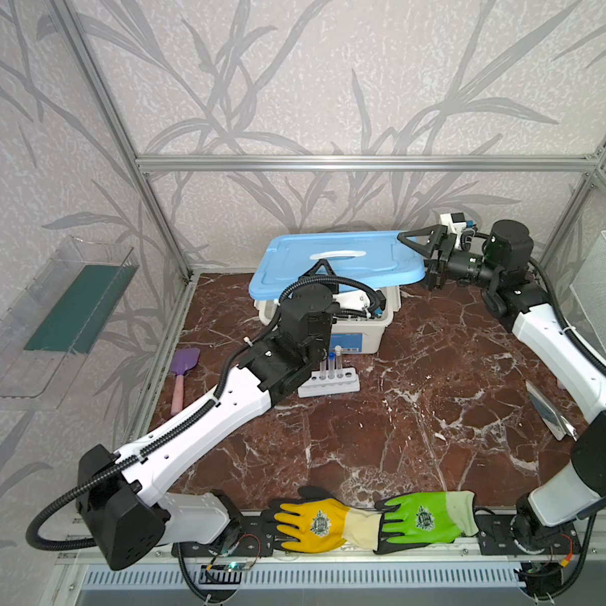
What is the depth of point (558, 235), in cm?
114.8
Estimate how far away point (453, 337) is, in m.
1.081
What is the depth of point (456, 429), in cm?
90.8
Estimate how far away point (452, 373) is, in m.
1.005
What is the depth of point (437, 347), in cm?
106.2
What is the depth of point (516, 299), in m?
0.590
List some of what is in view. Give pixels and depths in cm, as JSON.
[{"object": "test tube cork stopper", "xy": [338, 348], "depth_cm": 86.2}]
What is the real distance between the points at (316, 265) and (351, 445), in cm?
45.7
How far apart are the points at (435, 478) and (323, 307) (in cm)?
55.8
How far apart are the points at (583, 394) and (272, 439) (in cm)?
66.8
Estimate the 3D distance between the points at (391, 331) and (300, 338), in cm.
61.7
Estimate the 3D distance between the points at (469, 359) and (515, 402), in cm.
15.8
